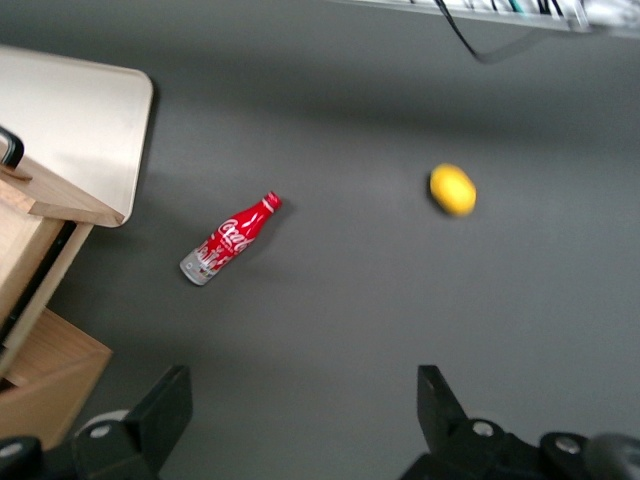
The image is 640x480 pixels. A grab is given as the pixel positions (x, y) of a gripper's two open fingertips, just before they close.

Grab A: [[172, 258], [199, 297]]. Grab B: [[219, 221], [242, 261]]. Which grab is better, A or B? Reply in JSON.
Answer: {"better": "B", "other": "slips"}

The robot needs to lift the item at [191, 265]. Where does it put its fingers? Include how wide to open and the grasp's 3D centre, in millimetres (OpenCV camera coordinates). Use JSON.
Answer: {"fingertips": [[221, 220], [250, 253]], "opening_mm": 71, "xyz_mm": [-145, -6, 631]}

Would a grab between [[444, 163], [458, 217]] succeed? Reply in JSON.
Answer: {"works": true}

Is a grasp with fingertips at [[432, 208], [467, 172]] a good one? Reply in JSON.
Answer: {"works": true}

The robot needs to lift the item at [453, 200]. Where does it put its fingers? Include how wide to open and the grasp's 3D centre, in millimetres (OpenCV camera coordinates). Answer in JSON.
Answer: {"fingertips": [[432, 211], [469, 170]], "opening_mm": 88, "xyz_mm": [203, -79, 620]}

